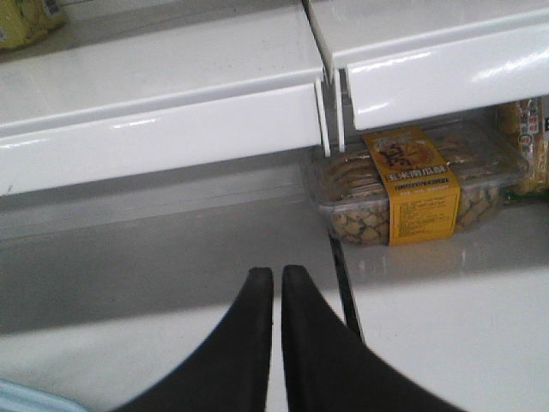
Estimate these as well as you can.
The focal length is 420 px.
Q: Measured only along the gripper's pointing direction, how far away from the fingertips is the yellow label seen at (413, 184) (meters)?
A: 0.328
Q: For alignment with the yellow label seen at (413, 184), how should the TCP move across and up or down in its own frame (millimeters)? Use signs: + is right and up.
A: [+153, -84]
